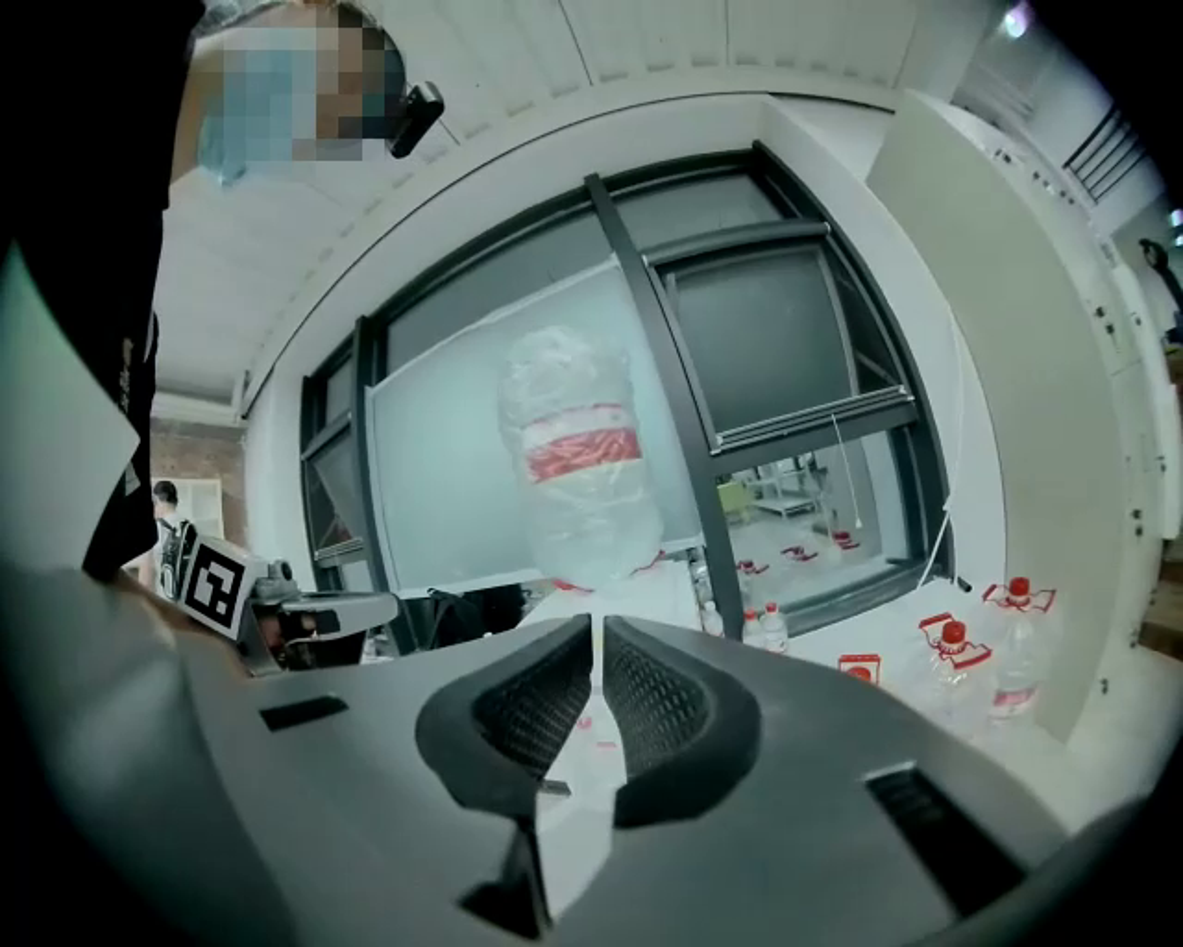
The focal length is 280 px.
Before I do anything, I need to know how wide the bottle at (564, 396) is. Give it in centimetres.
Just about 21.6 cm.
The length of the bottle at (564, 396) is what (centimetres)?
45.2 cm.
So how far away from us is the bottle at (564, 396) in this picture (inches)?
Around 17.2 in.
